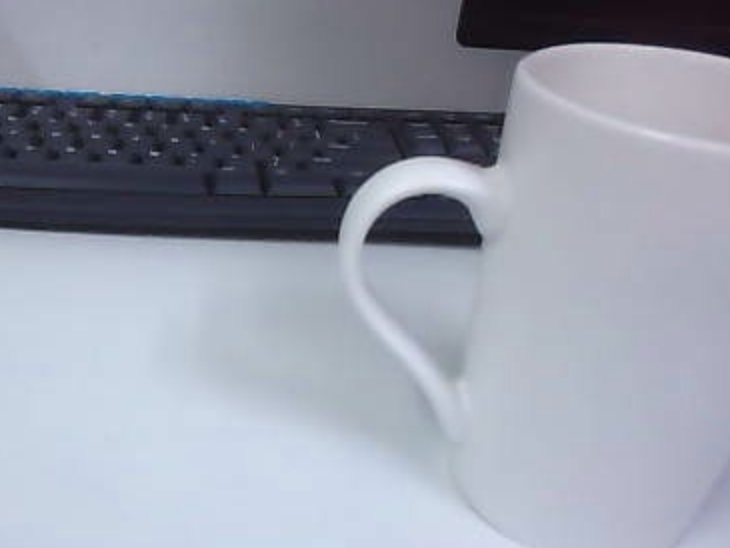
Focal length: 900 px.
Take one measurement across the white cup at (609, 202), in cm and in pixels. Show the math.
Real size ≈ 13.5 cm
Endpoints: (458, 481), (691, 52)
Size in the image = sqrt((691 - 458)^2 + (481 - 52)^2) = 488 px
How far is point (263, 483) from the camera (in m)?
0.270
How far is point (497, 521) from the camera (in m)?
0.260
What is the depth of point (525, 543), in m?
0.257
